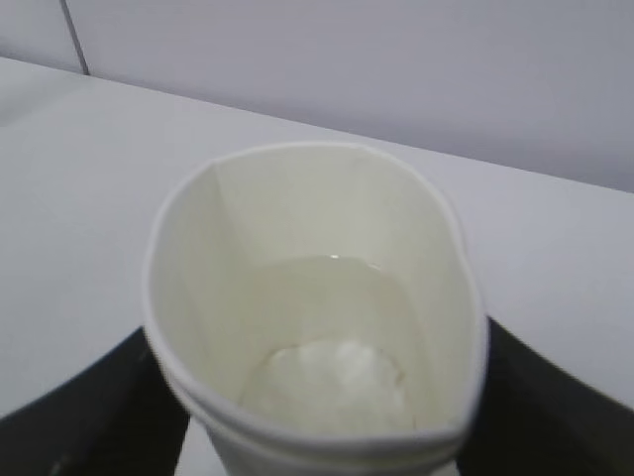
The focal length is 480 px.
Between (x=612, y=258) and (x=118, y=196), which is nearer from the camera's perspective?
(x=612, y=258)

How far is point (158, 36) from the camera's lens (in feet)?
1.128

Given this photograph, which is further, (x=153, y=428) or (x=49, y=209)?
(x=49, y=209)

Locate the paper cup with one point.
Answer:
(314, 326)

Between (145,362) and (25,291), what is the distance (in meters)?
0.166

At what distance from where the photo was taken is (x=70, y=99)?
1.212 ft

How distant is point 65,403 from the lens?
0.238 ft

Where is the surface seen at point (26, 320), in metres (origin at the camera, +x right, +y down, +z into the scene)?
(-0.122, 0.042, 0.204)

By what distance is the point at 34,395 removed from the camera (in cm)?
17.6

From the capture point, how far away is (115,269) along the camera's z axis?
224 mm

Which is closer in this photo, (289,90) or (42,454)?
(42,454)

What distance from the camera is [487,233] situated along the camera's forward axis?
0.226m

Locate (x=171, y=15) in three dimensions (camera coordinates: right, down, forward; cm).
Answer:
(-9.8, -13.7, 32.7)

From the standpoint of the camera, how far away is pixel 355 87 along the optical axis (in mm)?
295

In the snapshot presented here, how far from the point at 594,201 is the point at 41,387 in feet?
0.828

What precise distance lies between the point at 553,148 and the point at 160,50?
268 millimetres

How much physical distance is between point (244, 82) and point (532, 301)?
23.2 cm

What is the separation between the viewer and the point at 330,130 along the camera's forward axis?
30.9cm
